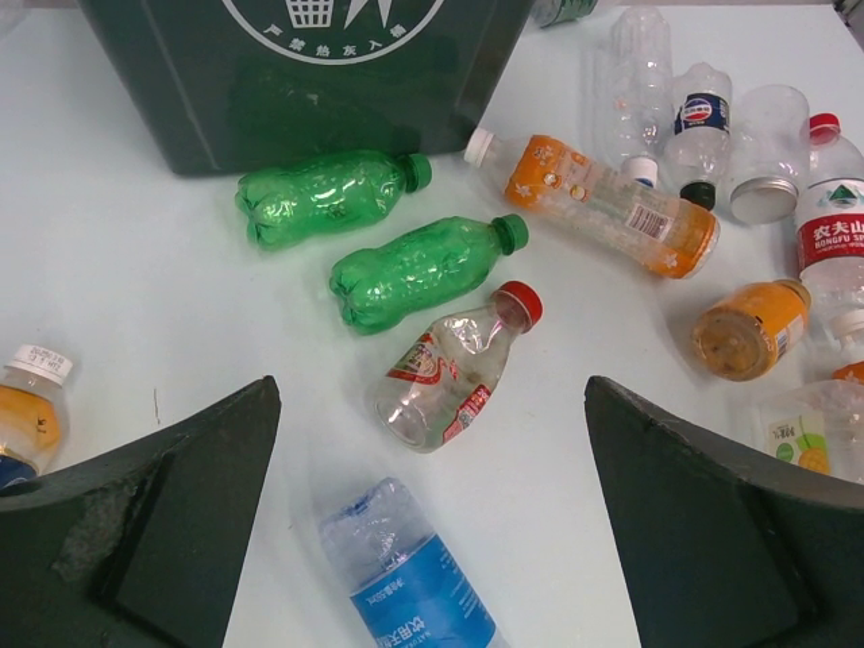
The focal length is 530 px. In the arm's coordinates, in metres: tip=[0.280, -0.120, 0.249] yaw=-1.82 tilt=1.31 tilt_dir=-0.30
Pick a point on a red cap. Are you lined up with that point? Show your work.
Red cap: pixel (517, 290)
Where the gripper would land if lowered vertically: (380, 486)
Error right in the picture ≈ 0.100 m
Error up in the picture ≈ 0.147 m
Picture right, in the arm's axes = (cos(yaw), sin(yaw)) = (cos(-1.82), sin(-1.82)) = (-0.247, -0.969)
Picture up, in the arm's axes = (-sin(yaw), cos(yaw)) = (0.969, -0.247)
Move = error right · picture right + error up · picture up = 0.100 · (-0.247, -0.969) + 0.147 · (0.969, -0.247) = (0.118, -0.133) m
New position = tip + move = (0.280, -0.120) + (0.118, -0.133) = (0.398, -0.253) m
Distance to move = √(0.118² + (-0.133)²) = 0.178 m
Lined up (within 0.02 m)? 0.178 ≥ 0.02, so no
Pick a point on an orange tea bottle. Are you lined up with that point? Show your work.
Orange tea bottle: pixel (547, 178)
Where the gripper would land if lowered vertically: (380, 486)
Error right in the picture ≈ 0.125 m
Error up in the picture ≈ 0.240 m
Picture right, in the arm's axes = (cos(yaw), sin(yaw)) = (cos(-1.82), sin(-1.82)) = (-0.247, -0.969)
Picture up, in the arm's axes = (-sin(yaw), cos(yaw)) = (0.969, -0.247)
Move = error right · picture right + error up · picture up = 0.125 · (-0.247, -0.969) + 0.240 · (0.969, -0.247) = (0.202, -0.180) m
New position = tip + move = (0.280, -0.120) + (0.202, -0.180) = (0.482, -0.300) m
Distance to move = √(0.202² + (-0.180)²) = 0.271 m
Lined up (within 0.02 m)? 0.271 ≥ 0.02, so no
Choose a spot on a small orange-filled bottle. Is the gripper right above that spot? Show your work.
Small orange-filled bottle: pixel (743, 336)
Where the gripper would land if lowered vertically: (380, 486)
Error right in the picture ≈ 0.270 m
Error up in the picture ≈ 0.111 m
Picture right, in the arm's axes = (cos(yaw), sin(yaw)) = (cos(-1.82), sin(-1.82)) = (-0.247, -0.969)
Picture up, in the arm's axes = (-sin(yaw), cos(yaw)) = (0.969, -0.247)
Move = error right · picture right + error up · picture up = 0.270 · (-0.247, -0.969) + 0.111 · (0.969, -0.247) = (0.041, -0.289) m
New position = tip + move = (0.280, -0.120) + (0.041, -0.289) = (0.321, -0.409) m
Distance to move = √(0.041² + (-0.289)²) = 0.292 m
Lined up (within 0.02 m)? 0.292 ≥ 0.02, so no
